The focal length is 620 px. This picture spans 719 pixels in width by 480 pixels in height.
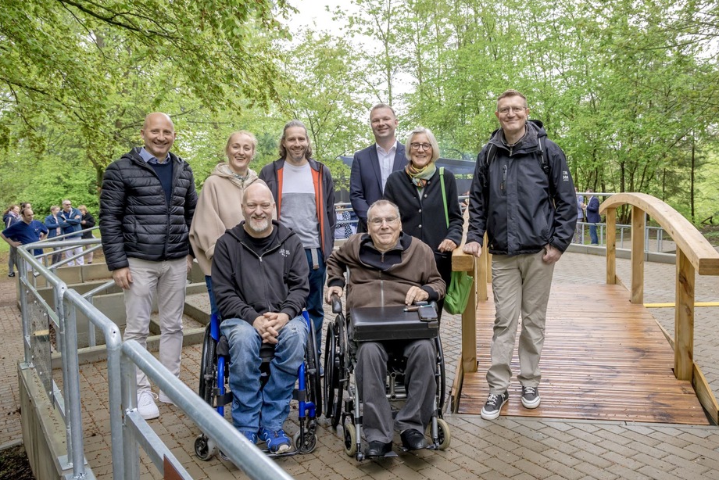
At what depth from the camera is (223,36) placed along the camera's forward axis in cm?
746

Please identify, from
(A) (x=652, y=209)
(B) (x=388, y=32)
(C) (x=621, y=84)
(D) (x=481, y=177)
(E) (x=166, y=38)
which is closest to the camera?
(D) (x=481, y=177)

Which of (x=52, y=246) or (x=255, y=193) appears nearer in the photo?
(x=255, y=193)

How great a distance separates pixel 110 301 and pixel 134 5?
390 centimetres

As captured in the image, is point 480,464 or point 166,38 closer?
point 480,464

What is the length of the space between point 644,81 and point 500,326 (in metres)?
12.7

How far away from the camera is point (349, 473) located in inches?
134

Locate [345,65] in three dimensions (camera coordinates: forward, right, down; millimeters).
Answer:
(20264, -438, -5718)

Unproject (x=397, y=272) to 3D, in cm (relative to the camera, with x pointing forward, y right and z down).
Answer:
(391, 24, 20)

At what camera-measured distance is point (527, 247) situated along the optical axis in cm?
392

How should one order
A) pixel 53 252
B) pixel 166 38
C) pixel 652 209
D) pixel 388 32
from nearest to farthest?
pixel 652 209 → pixel 166 38 → pixel 53 252 → pixel 388 32

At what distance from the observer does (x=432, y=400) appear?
354cm

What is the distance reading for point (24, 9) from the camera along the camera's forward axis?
20.3ft

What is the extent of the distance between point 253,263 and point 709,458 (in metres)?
2.82

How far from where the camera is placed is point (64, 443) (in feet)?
11.2

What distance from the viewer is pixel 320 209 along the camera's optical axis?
4391 mm

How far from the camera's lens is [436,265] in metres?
4.16

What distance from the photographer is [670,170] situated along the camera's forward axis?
1907 cm

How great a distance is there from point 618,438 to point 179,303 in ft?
9.98

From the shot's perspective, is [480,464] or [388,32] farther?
[388,32]

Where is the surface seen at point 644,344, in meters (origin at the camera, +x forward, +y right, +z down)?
(5.08, 2.36, 0.86)

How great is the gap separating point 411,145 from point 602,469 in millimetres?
2237

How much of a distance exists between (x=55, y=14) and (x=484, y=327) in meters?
6.06
